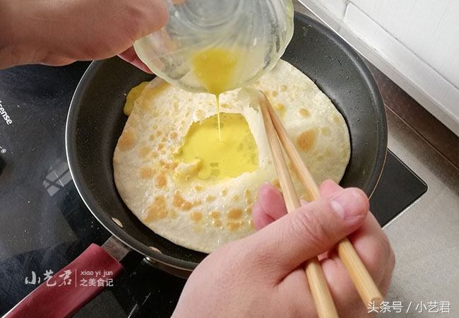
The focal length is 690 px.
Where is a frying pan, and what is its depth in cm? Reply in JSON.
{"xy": [111, 119], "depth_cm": 65.2}
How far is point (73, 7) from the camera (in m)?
0.471
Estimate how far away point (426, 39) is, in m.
0.608
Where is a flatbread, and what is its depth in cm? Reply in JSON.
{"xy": [229, 196], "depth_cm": 60.1}
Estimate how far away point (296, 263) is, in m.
0.445
